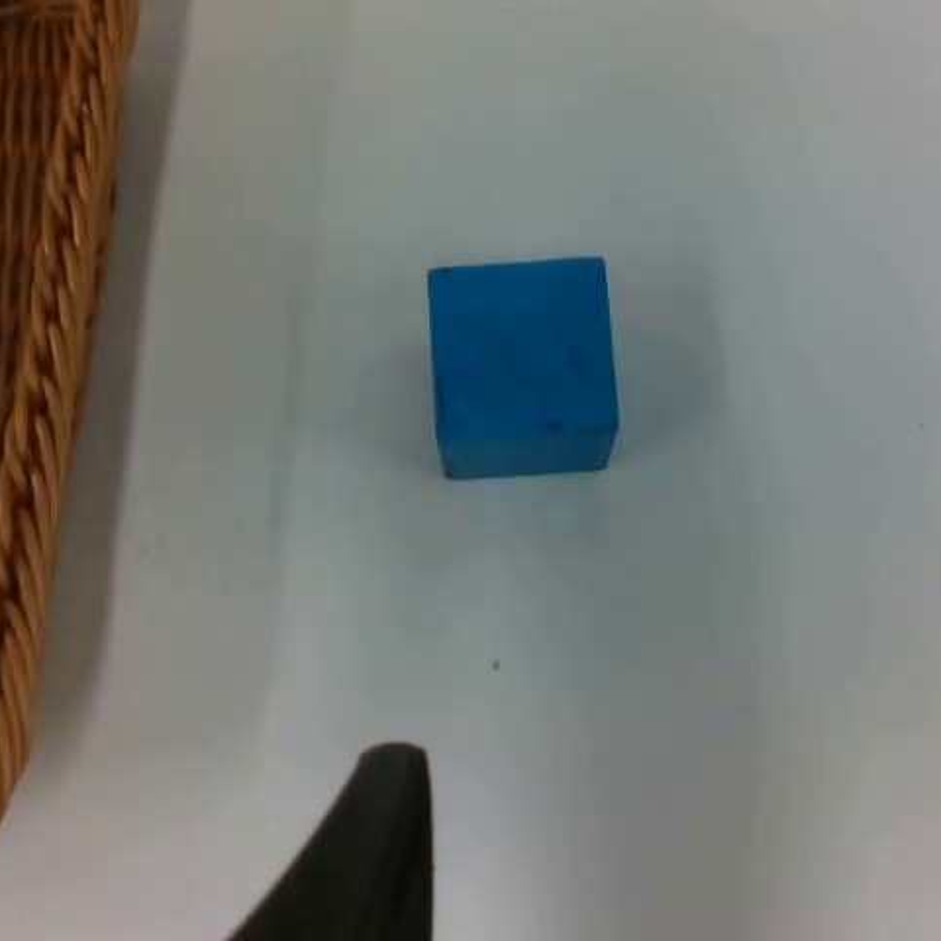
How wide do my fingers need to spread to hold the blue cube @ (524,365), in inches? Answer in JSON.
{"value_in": 1.9}
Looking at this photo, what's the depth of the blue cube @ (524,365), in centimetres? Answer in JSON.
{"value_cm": 31.9}
